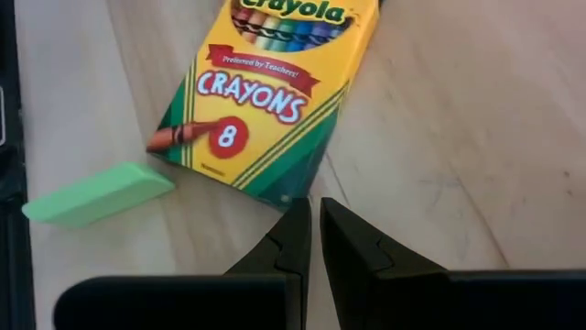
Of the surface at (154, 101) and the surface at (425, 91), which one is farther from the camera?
the surface at (154, 101)
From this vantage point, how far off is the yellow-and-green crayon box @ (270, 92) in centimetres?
12.1cm
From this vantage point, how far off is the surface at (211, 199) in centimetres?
13.0cm
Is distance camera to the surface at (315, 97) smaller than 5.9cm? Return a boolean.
false
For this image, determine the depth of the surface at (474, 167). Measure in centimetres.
11.0cm
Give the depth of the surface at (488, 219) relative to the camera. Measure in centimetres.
10.5cm
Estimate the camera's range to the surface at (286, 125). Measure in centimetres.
11.6cm
